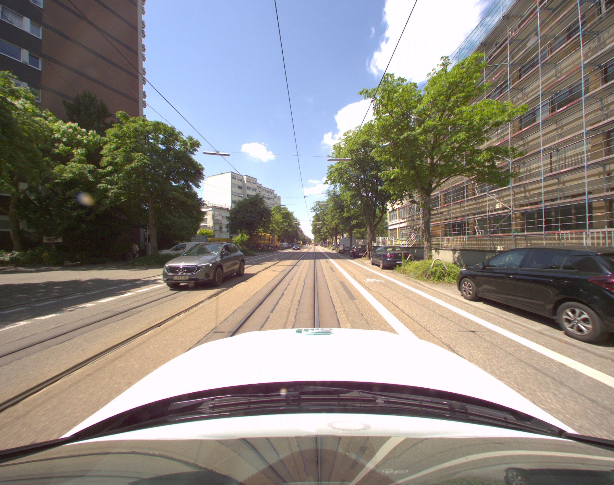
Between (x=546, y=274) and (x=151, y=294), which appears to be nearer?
(x=546, y=274)

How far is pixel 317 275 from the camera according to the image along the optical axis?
11.0 m

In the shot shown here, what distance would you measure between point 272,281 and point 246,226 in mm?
37679

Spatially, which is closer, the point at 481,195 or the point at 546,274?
the point at 546,274

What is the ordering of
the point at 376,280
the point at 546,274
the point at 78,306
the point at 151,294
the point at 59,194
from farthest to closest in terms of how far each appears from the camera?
the point at 59,194, the point at 376,280, the point at 151,294, the point at 78,306, the point at 546,274

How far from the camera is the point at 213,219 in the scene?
6158 centimetres

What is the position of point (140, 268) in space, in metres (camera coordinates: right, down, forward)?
(-11.43, 1.79, 15.40)

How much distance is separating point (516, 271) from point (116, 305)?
9.39m

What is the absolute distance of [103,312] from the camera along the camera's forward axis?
537cm

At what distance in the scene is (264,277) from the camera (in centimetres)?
1034

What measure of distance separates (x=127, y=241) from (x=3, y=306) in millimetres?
22583

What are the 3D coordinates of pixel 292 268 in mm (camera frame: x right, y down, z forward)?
(-1189, 1697, 14499)

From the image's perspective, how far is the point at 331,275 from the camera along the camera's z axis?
35.8 feet

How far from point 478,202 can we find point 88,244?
38.6 m

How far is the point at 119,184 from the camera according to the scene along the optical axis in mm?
15006

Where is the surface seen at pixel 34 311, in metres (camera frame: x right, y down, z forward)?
(-6.90, 1.72, 5.72)

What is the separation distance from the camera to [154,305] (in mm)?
5866

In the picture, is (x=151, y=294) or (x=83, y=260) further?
(x=83, y=260)

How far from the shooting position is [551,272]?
13.5 ft

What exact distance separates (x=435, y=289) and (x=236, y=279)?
774 centimetres

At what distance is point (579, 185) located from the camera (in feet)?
50.9

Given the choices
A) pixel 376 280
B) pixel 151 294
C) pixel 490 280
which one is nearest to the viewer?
pixel 490 280

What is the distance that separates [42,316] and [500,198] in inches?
1181
